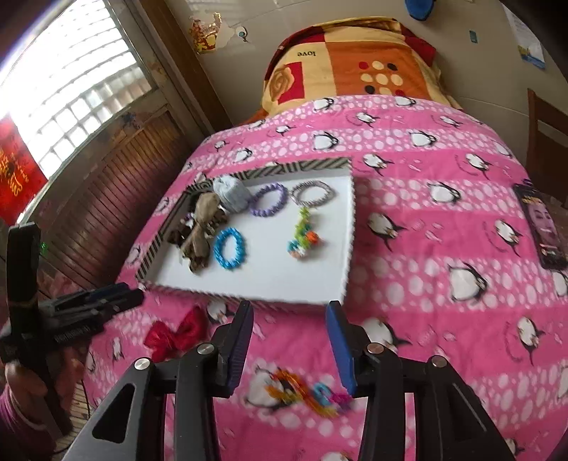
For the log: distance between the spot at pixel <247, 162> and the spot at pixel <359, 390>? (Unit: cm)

46.4

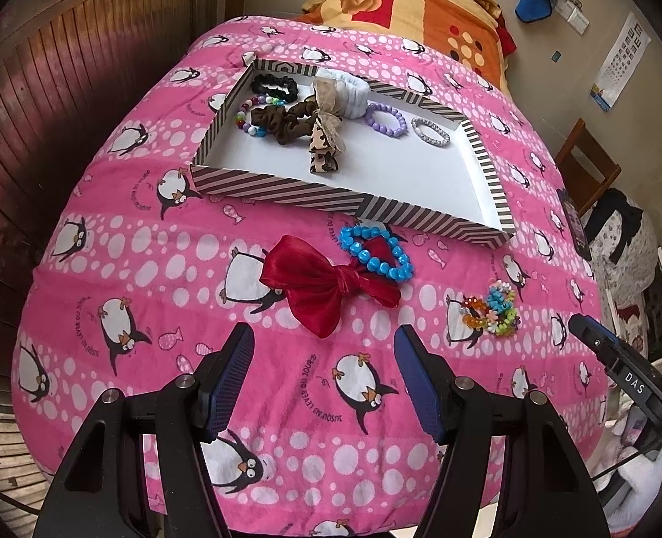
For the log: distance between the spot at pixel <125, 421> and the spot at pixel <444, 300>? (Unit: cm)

24.7

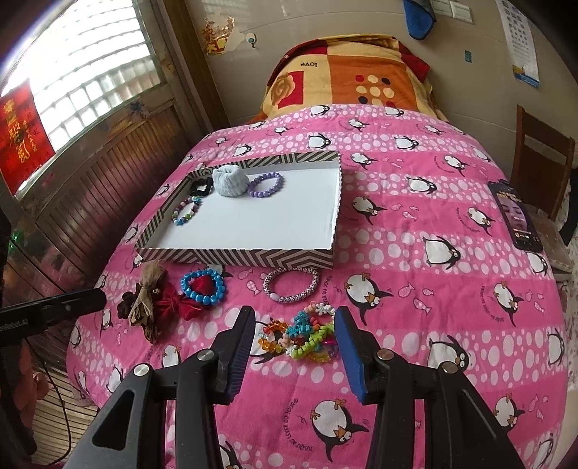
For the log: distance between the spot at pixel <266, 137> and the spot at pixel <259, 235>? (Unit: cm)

33.4

